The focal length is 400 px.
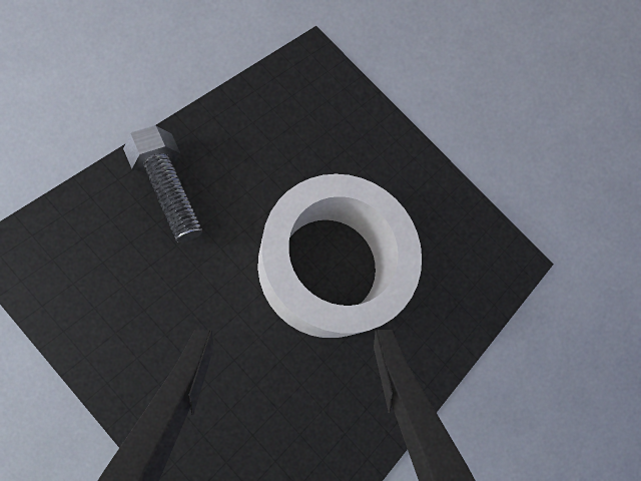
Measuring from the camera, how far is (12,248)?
10.78 inches

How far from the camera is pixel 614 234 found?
383 millimetres

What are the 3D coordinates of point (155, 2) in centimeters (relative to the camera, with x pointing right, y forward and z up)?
(-14.6, 35.7, 21.1)

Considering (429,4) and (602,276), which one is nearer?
(602,276)

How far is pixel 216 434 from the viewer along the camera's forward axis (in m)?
0.266

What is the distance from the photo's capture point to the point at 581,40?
0.455 metres

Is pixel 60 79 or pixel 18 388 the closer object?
pixel 18 388

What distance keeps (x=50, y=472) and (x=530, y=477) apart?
328mm

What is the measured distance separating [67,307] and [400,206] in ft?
0.781

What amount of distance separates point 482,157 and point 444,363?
194 mm

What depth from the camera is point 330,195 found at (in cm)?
28.0

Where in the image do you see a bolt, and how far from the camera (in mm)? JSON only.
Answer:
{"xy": [156, 161], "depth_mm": 287}

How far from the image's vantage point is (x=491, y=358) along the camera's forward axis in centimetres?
32.2

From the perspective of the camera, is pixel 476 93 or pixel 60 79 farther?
pixel 476 93

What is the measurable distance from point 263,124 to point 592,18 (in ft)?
1.380

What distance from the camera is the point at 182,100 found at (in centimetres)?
33.4

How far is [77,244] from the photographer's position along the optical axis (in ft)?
0.928

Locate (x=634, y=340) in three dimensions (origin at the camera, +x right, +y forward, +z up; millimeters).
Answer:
(276, 353, -88)
